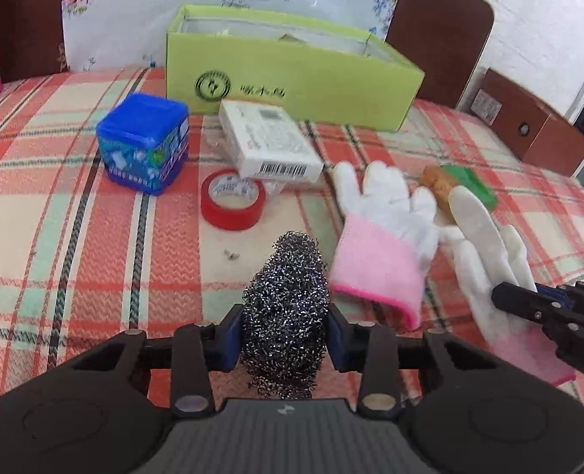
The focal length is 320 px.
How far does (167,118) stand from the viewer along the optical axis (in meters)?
0.20

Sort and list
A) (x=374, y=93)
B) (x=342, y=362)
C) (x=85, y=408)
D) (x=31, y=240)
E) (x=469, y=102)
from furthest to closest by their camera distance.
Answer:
(x=469, y=102)
(x=374, y=93)
(x=31, y=240)
(x=342, y=362)
(x=85, y=408)

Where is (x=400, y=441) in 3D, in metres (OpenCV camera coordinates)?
(0.021, 0.038, 0.048)

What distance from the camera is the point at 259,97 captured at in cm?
30.3

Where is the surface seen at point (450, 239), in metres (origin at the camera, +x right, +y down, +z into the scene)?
(0.114, 0.002, 0.209)

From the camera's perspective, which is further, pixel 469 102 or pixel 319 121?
pixel 469 102

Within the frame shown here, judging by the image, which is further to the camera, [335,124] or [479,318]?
[335,124]

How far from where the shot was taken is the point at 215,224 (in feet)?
0.72

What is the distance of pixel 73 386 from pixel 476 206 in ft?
0.75

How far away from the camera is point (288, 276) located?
0.14 metres

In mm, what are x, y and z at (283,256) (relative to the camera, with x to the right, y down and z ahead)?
(-4, 9, 141)

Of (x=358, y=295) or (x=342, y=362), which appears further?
(x=358, y=295)

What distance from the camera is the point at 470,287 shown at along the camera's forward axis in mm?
187

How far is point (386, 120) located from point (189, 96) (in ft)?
0.75

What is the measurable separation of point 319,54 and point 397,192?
0.503 feet

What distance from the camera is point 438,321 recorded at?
0.690ft

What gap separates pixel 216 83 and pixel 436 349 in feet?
0.96

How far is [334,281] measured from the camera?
0.19 m

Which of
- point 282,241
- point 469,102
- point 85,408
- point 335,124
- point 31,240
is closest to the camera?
point 85,408

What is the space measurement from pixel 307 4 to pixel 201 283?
0.40 metres

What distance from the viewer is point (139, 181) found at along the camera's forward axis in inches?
8.38

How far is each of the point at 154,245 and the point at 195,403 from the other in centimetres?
15.8

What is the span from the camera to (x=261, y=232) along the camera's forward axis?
0.742 feet
